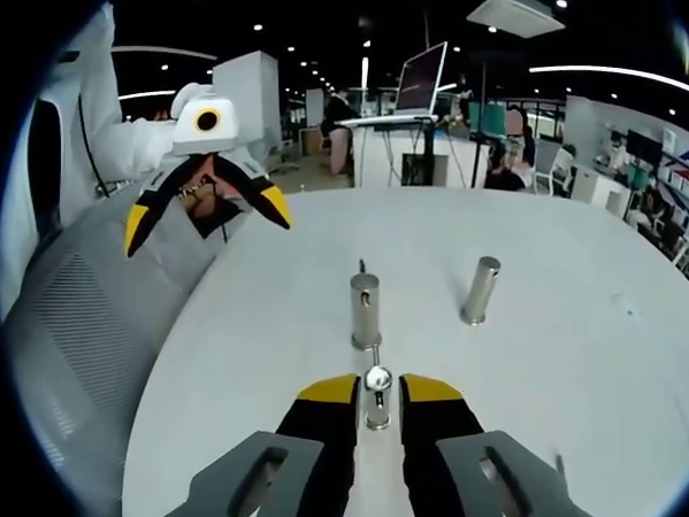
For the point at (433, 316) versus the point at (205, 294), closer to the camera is the point at (433, 316).
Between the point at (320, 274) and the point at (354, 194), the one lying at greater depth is the point at (354, 194).
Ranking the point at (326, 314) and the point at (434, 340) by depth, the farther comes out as the point at (326, 314).
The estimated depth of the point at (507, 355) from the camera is 162 millimeters.
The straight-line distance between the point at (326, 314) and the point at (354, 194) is 359 millimeters.
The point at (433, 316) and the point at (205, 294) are 261 millimeters apart.
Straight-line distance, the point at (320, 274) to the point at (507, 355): 217 millimeters.
